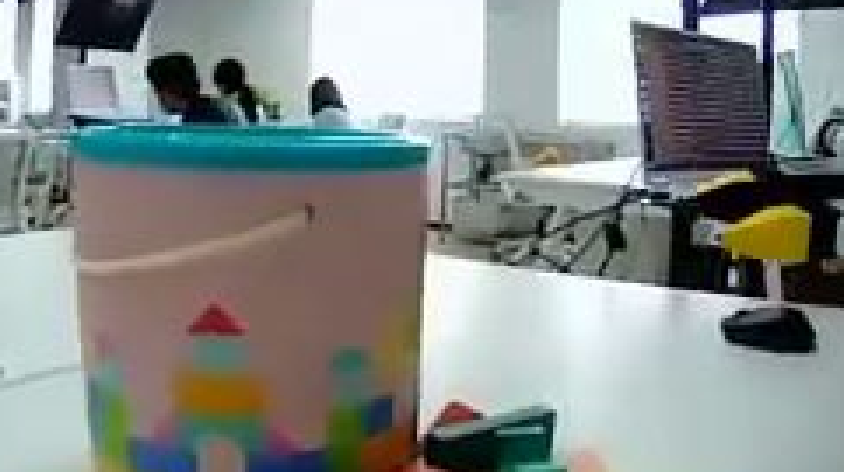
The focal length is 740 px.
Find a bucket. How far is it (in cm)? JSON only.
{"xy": [246, 253], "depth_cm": 31.9}
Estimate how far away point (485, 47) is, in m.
5.10
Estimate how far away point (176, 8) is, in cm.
654.6
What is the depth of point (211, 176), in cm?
31.7
